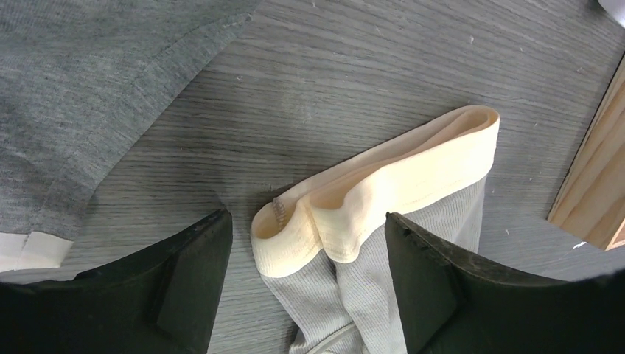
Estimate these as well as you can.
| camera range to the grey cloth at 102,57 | 10 cm |
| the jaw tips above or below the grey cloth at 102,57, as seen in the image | below |
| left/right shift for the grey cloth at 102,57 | left: 6 cm |
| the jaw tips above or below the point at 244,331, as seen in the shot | above |
